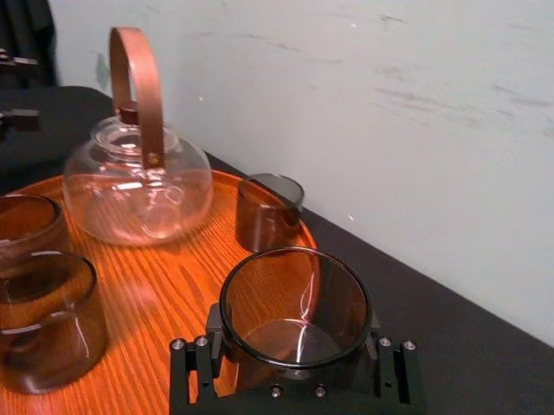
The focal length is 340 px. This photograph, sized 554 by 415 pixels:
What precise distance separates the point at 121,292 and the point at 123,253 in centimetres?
5.1

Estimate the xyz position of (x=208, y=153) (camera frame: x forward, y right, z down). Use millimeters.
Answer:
(539, -112, -94)

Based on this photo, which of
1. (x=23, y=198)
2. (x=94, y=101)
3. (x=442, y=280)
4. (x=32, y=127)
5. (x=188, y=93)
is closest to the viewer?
(x=23, y=198)

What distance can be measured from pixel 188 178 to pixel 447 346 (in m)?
0.267

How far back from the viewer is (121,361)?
0.229 metres

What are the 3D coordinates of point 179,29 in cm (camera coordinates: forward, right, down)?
(50.6, -14.9, -27.4)

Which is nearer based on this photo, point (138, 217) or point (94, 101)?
point (138, 217)

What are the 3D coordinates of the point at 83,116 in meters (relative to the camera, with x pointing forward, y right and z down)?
(0.611, -0.353, -0.175)

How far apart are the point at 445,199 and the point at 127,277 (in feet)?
0.977

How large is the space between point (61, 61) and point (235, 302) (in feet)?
3.137

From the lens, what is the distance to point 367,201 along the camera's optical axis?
380 mm

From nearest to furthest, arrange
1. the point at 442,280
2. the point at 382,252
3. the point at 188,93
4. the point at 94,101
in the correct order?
the point at 442,280 → the point at 382,252 → the point at 188,93 → the point at 94,101

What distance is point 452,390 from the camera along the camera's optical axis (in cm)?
24.2

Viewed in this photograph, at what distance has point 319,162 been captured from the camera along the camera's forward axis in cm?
40.8

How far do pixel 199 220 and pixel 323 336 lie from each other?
0.200 meters

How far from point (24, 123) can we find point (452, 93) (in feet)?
1.216

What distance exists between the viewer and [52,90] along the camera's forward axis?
2.364 ft

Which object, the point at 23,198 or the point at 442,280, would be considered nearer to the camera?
the point at 23,198

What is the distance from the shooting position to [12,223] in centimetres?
28.1

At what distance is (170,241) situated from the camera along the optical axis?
34.1 centimetres

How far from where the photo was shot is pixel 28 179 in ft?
1.358

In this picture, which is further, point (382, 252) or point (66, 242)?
point (382, 252)

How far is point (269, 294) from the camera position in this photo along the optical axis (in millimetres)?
193
